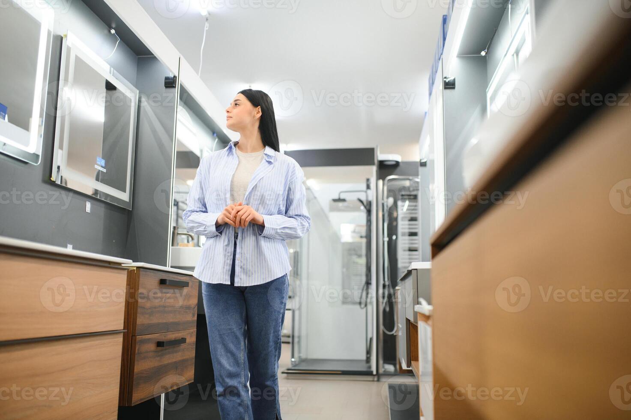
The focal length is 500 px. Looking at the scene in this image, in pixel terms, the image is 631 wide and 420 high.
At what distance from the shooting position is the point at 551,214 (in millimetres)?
486

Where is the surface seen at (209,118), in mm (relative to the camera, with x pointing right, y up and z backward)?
(-792, 682, -3705)

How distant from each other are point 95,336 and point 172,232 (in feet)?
5.53

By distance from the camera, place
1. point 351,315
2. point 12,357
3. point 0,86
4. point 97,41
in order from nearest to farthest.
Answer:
point 12,357
point 0,86
point 97,41
point 351,315

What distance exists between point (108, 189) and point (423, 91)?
4.02 meters

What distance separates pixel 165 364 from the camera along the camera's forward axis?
2.23 meters

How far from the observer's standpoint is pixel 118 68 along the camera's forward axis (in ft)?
8.96

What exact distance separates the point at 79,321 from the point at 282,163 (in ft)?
3.08

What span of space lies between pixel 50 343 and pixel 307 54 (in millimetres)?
3992

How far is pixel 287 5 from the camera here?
13.0 ft

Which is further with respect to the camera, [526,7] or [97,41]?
[97,41]

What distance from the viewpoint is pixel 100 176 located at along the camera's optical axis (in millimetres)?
2512

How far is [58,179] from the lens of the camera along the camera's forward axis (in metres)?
2.15

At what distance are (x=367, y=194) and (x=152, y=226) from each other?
313 centimetres

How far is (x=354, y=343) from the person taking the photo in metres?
5.52

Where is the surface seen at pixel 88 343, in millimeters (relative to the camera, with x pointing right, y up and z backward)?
(-697, -409, -1523)

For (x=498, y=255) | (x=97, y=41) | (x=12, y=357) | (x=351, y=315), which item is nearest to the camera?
(x=498, y=255)

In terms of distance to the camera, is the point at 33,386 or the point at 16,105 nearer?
the point at 33,386

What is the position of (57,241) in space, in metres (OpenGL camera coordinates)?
(-1.12, -0.14, -2.16)

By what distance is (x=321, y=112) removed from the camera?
20.4ft

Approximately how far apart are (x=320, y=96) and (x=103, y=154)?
3.59 metres

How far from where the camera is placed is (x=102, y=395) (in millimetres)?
1598
